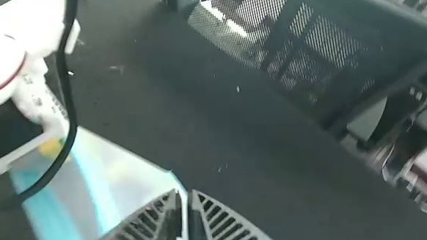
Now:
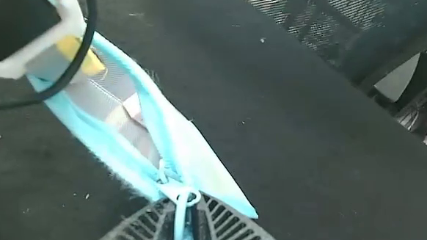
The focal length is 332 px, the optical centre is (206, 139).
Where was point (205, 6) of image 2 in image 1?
[187, 49]
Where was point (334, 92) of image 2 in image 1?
[313, 129]
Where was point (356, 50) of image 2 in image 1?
[334, 86]
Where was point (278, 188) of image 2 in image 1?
hidden
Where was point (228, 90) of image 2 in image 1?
[210, 131]
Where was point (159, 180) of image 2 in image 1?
out of view
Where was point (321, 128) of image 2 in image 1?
[301, 166]
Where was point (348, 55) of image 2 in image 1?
[326, 91]
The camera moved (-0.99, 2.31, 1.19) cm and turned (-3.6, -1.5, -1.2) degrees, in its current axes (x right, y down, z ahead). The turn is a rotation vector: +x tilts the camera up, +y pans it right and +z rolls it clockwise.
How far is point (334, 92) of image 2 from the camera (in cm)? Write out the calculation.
In image 1: (313, 129)
Lens distortion: small
With the camera's turn undone = (313, 129) rotated by (3.6, 1.5, 1.2) degrees = (324, 110)
Parallax in y = 110 - 92 = 18 px
Pixels from centre = 110 - 139 = -29 px
Depth = (focal length * move down - pixels from centre * move ahead) / parallax = (332 * 2.31 - (-29) * 1.19) / 18 = (766.92 - (-34.51)) / 18 = 801.43 / 18 = 44.5 cm
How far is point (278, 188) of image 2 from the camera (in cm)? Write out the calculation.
In image 1: hidden, so can't triangulate
Estimated depth ~ 34.0 cm
